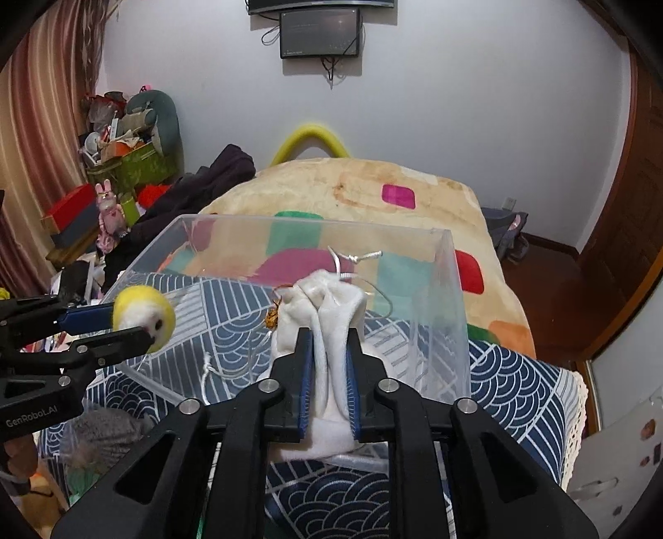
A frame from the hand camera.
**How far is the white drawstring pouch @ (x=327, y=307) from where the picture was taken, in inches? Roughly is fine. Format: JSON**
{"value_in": 5}

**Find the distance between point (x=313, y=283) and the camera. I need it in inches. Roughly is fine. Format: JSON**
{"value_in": 5}

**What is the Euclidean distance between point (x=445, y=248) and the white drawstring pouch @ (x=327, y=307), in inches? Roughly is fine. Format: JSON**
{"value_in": 4}

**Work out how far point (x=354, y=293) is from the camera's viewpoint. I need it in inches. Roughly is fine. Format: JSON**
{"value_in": 5}

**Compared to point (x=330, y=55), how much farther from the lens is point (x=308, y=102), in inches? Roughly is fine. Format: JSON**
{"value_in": 10}

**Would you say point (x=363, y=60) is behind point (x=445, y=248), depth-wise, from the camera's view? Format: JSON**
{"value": true}

